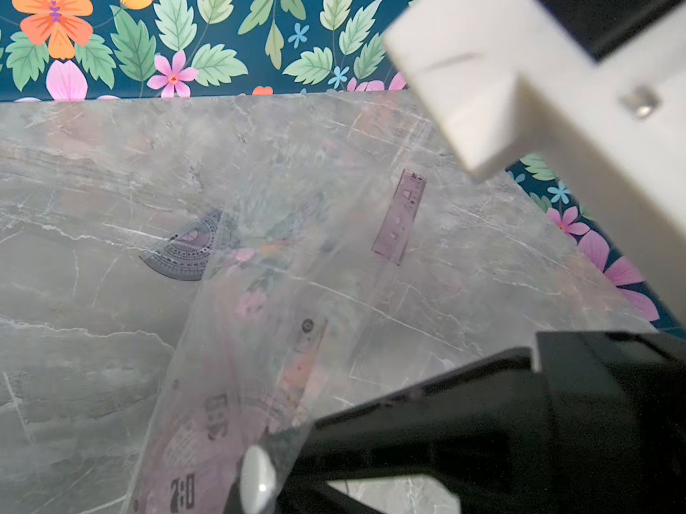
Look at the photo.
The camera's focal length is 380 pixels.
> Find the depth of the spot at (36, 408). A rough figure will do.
20 cm.
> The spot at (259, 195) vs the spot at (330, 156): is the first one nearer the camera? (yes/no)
Yes.
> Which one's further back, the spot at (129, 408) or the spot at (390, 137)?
The spot at (390, 137).
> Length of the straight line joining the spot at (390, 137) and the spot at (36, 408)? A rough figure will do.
51 cm.
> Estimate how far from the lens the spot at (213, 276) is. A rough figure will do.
32 cm.
